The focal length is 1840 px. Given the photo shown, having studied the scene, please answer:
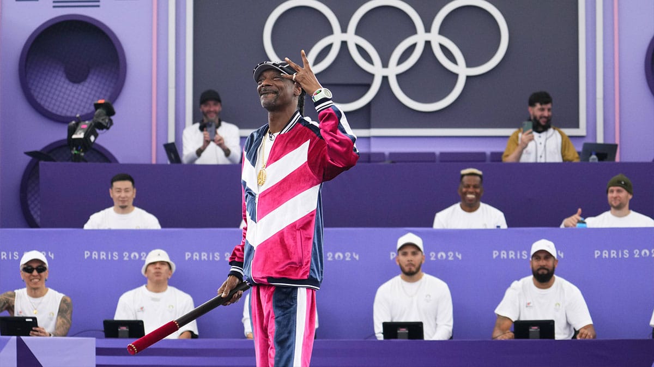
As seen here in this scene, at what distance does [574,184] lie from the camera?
685 inches

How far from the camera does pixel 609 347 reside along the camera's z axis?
1234cm

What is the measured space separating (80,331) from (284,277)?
8.10m

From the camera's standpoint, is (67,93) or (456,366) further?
(67,93)

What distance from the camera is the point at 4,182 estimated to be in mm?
21703

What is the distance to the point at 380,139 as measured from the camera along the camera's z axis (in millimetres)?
21609

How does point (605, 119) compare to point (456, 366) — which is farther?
point (605, 119)

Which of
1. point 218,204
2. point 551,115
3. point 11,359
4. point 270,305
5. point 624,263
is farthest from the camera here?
point 551,115

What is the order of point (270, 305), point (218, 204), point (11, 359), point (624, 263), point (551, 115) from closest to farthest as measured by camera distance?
point (270, 305) < point (11, 359) < point (624, 263) < point (218, 204) < point (551, 115)

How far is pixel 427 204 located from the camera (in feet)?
57.6

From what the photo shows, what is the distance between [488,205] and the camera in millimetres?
17062

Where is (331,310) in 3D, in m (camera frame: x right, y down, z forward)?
(0.03, 1.04, 15.10)

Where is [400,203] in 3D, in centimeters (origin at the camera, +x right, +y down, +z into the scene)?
(70, 19, 1755)

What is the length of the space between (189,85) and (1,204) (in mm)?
2602

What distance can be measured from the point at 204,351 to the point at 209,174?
5339 mm

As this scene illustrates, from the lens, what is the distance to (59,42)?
22.3m

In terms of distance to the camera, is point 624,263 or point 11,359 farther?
point 624,263

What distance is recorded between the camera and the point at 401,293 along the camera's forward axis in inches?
575

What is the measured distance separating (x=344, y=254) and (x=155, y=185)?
3.16m

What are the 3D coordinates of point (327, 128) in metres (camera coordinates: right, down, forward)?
(0.00, -0.22, 7.23)

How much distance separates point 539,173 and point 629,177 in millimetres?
868

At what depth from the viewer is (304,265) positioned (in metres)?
7.29

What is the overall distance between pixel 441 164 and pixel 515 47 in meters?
4.58
